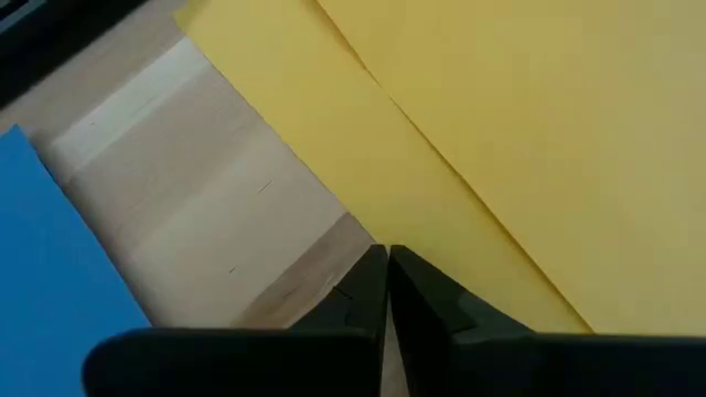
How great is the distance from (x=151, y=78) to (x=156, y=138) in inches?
1.12

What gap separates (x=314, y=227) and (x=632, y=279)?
0.094 m

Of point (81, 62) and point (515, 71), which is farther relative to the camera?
point (81, 62)

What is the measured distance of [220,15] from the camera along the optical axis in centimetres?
15.0

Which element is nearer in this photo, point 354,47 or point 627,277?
point 627,277

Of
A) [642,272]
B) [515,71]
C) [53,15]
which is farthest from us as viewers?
[53,15]

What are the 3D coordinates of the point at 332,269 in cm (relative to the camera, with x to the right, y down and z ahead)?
(-0.7, 2.1, 11.1)

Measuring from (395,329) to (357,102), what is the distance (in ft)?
0.257

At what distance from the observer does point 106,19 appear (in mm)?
156

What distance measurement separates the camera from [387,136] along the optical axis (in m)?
0.123

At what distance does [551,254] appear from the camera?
0.105 metres

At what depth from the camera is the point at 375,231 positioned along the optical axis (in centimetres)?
11.3

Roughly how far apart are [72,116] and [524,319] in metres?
0.181

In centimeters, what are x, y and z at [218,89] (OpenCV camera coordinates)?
(-5.3, -4.4, 13.8)

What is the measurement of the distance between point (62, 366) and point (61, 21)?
13.9cm

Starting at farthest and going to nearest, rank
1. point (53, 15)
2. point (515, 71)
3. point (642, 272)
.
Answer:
point (53, 15) > point (515, 71) > point (642, 272)

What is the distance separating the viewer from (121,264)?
120mm

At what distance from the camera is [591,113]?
0.117 metres

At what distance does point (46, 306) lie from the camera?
0.386 feet

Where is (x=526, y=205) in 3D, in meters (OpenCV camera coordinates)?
(0.053, 0.001, 0.110)

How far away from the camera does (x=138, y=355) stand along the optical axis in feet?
0.115
